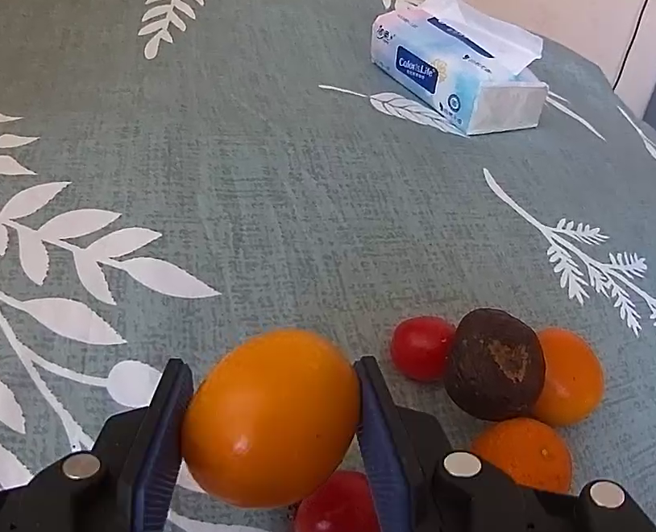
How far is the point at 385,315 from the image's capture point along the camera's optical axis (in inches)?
8.34

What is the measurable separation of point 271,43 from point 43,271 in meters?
0.277

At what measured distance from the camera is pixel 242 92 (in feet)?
1.032

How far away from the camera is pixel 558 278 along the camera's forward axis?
0.254 meters

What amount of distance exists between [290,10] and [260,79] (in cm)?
13.0

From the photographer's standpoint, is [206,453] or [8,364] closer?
[206,453]

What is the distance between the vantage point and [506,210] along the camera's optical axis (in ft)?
0.932

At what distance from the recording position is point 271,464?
0.318ft

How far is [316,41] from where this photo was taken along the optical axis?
0.395 metres

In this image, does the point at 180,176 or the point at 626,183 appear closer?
the point at 180,176

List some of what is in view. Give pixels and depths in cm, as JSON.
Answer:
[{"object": "smooth orange fruit", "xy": [271, 414], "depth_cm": 9.8}]

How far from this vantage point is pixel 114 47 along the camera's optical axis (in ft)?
1.088

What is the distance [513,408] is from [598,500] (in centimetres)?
9.2

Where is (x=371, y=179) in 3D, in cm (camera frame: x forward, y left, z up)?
(27.4, -2.5, 4.8)

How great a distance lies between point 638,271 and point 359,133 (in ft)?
0.672

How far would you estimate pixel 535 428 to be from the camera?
15.2 centimetres

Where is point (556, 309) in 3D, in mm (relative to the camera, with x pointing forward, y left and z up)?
(236, -118, -23)
